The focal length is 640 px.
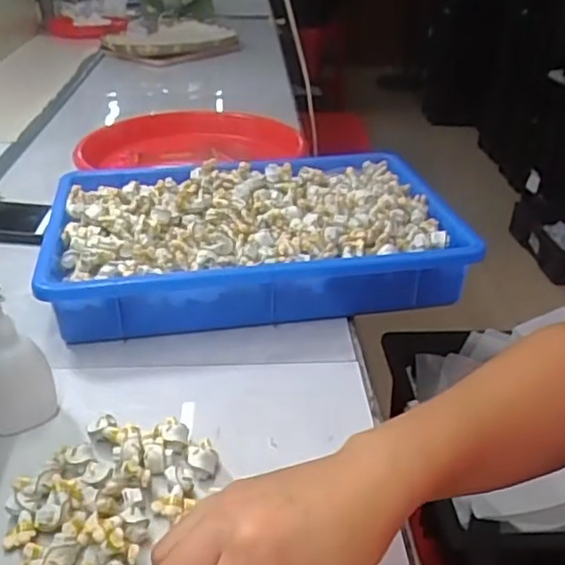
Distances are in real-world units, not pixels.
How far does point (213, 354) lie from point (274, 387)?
57 millimetres

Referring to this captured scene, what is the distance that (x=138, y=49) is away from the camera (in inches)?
55.87

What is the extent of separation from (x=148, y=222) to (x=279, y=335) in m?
0.16

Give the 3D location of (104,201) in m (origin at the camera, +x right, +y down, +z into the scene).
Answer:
(-0.172, -0.079, 0.619)

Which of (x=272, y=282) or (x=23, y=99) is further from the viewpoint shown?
(x=23, y=99)

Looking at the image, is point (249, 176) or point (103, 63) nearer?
point (249, 176)

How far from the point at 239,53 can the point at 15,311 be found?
3.707ft

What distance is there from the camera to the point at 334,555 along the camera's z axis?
0.28 meters

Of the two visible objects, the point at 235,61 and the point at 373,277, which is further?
the point at 235,61

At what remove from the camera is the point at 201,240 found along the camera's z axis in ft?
1.88

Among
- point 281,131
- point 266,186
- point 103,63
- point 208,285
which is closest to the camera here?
point 208,285

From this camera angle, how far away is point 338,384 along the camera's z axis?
48.6cm

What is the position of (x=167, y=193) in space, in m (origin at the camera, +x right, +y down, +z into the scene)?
(-0.119, -0.092, 0.662)

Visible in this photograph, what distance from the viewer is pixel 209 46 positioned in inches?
56.59

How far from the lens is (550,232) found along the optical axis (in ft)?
7.99

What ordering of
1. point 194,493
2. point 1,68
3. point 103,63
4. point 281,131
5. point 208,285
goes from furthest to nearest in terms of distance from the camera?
point 103,63, point 1,68, point 281,131, point 208,285, point 194,493

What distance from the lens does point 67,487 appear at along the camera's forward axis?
382mm

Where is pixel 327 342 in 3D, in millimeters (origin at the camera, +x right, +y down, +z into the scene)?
(37, 49, 527)

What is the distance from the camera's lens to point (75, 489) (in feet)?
1.25

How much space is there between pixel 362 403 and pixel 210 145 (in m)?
0.57

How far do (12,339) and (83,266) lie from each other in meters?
0.13

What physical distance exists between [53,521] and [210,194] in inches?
15.07

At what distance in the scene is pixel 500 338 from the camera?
2.628 feet
